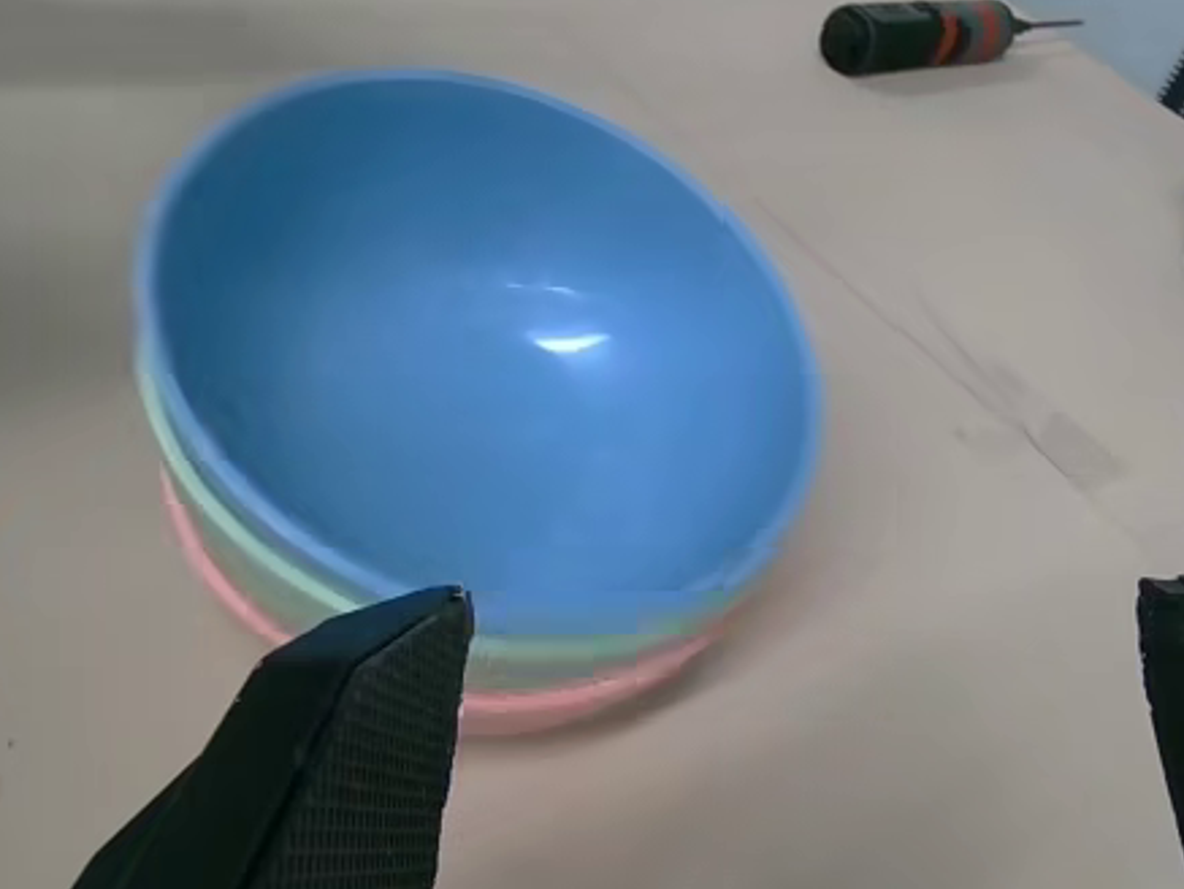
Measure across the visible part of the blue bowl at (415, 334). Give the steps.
Actual size: about 15.1 cm
Endpoints: (140, 257), (813, 447)
Apparent size = sqrt((813 - 140)^2 + (447 - 257)^2) = 699 px
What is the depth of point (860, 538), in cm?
33.0
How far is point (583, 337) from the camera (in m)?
0.304
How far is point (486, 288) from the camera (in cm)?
30.0
